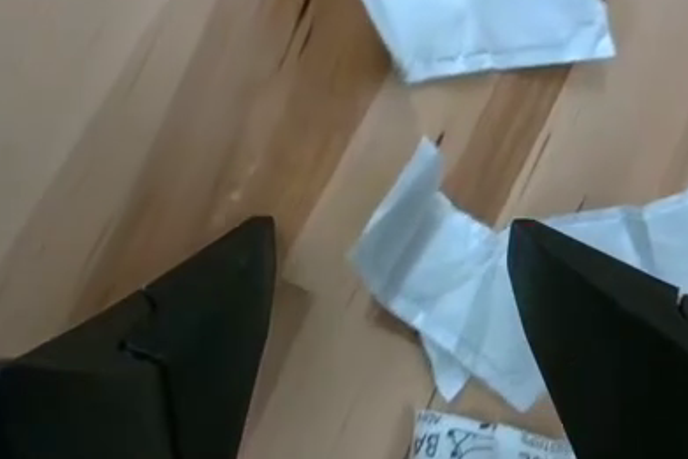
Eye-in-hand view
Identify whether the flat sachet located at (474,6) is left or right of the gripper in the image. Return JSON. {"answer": "right"}
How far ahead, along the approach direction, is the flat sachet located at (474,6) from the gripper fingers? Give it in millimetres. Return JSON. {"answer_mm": 29}
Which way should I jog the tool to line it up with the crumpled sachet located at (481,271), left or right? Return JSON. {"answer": "right"}
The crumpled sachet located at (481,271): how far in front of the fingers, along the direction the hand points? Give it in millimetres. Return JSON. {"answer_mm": 14}
